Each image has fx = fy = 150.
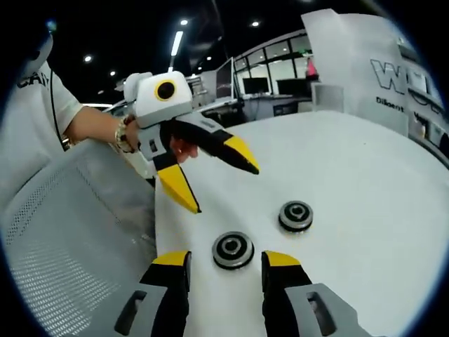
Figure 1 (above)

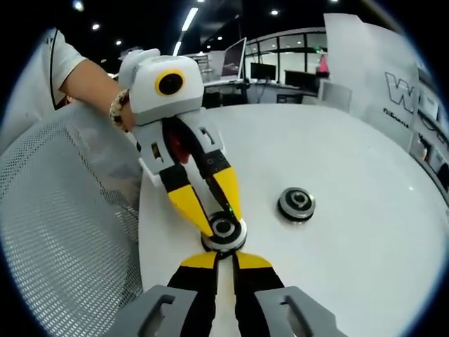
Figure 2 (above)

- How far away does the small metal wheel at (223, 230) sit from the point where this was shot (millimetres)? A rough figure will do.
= 121
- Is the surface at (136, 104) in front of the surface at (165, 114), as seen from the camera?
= Yes
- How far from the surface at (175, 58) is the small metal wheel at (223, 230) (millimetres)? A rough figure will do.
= 163
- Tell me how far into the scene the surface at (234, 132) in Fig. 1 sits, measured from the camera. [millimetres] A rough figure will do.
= 553
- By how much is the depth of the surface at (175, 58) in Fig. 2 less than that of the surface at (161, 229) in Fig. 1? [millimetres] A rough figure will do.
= 103
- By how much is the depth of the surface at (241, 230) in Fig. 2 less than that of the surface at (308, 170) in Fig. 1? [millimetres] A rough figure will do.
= 133
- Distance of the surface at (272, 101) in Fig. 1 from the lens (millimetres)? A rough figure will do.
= 1841
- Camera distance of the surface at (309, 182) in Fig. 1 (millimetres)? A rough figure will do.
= 223
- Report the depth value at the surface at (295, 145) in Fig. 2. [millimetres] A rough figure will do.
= 279
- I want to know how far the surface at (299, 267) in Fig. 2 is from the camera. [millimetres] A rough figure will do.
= 105
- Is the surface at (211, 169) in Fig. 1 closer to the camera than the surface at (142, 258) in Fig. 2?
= No
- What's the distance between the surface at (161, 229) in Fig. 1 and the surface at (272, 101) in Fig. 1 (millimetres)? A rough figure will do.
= 2163
